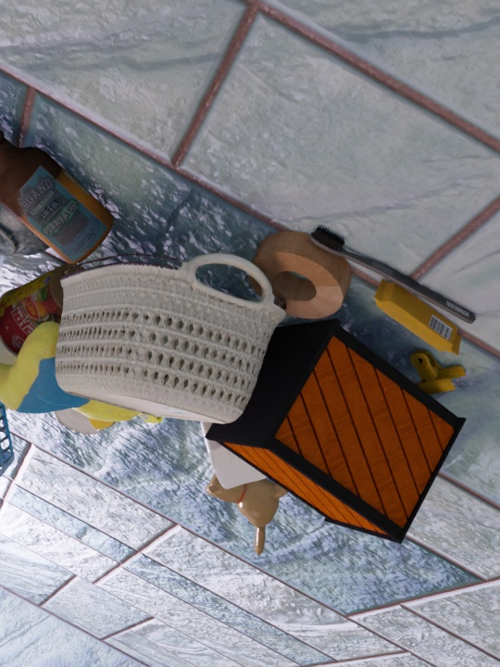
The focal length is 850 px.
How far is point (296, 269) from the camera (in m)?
0.79
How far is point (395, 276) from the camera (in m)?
0.76
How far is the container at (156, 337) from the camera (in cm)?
84.7
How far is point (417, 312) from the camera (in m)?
0.77
